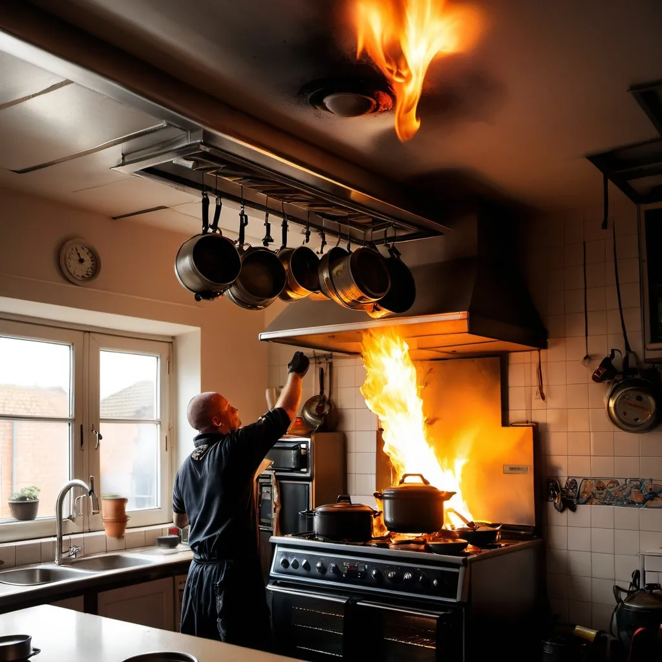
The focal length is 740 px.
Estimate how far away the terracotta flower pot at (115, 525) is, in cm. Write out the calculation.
Edges: (102, 520), (128, 520)
Physical size: about 14.2 cm
Size in pixels = 128 - 102 = 26 px
Depth = focal length * physical size / size in pixels = 740 * 14.2 / 26 = 404.2 cm
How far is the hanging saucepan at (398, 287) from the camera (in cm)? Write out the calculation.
Edges: (396, 248), (371, 317)
Physical size: about 32.4 cm
Size in pixels = sqrt((396 - 371)^2 + (317 - 248)^2) = 73 px
Depth = focal length * physical size / size in pixels = 740 * 32.4 / 73 = 328.4 cm
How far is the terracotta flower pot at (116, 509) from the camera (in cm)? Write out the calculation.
Edges: (101, 507), (126, 507)
Physical size: about 13.8 cm
Size in pixels = 126 - 101 = 25 px
Depth = focal length * physical size / size in pixels = 740 * 13.8 / 25 = 408.5 cm
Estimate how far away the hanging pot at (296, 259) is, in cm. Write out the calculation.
Edges: (283, 218), (286, 301)
Physical size: about 33.3 cm
Size in pixels = sqrt((286 - 283)^2 + (301 - 218)^2) = 83 px
Depth = focal length * physical size / size in pixels = 740 * 33.3 / 83 = 296.9 cm
